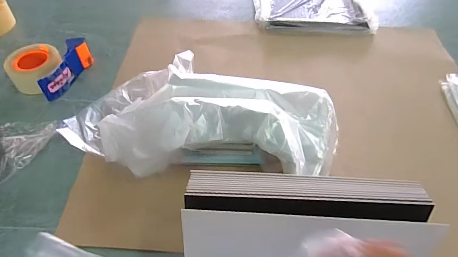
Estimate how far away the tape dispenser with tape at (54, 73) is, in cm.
69.3
